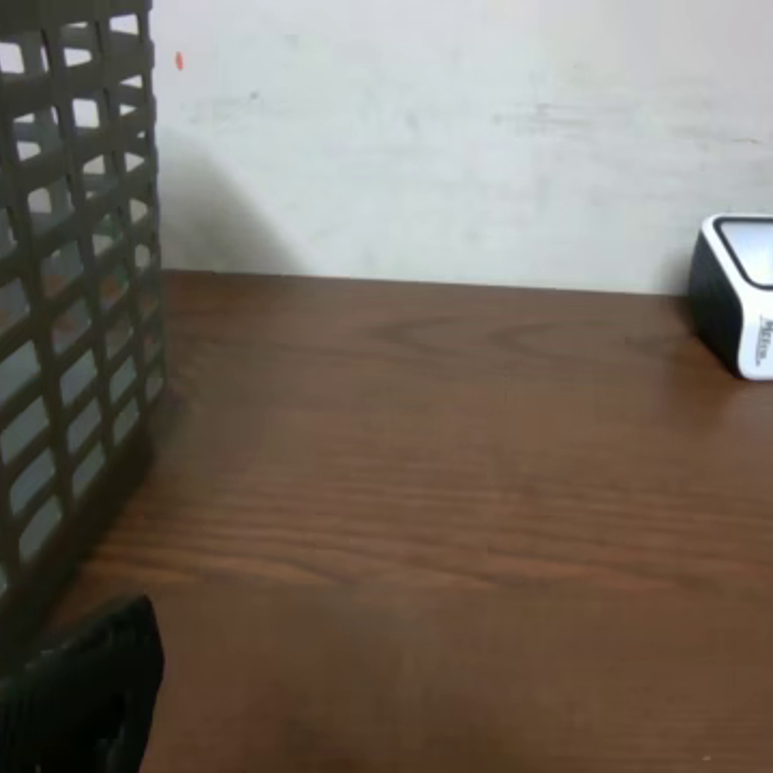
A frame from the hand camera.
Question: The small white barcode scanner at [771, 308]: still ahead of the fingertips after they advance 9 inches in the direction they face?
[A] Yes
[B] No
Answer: [A] Yes

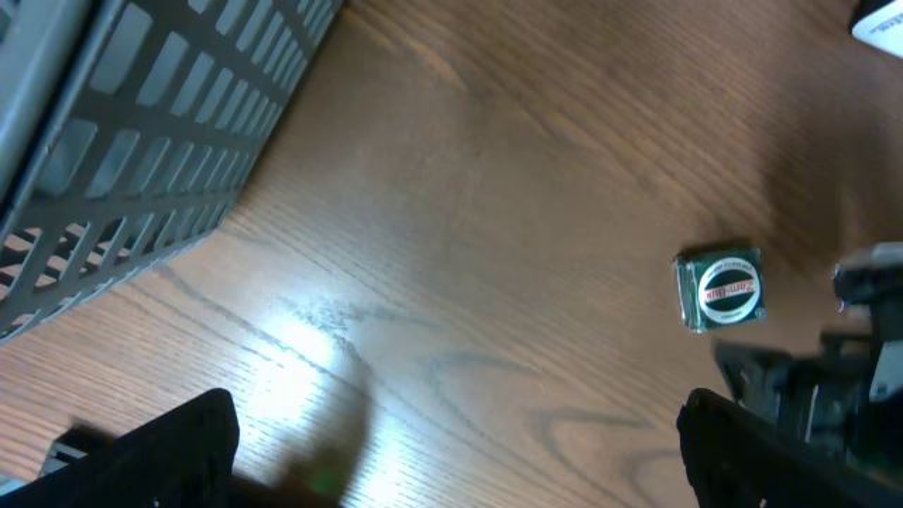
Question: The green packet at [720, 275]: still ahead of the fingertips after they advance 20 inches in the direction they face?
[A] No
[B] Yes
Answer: [A] No

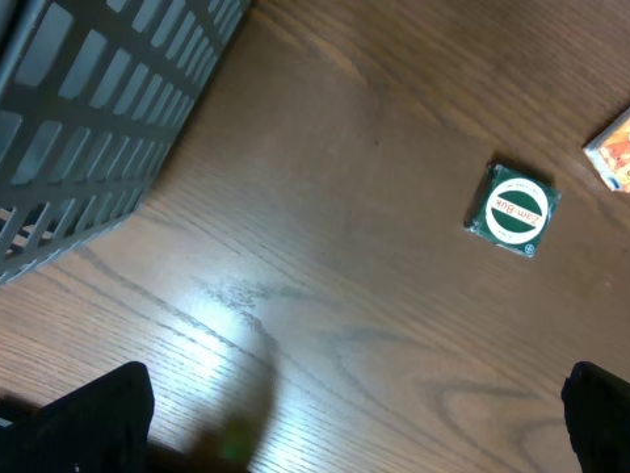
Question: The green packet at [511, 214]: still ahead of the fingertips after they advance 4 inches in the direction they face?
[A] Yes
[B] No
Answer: [A] Yes

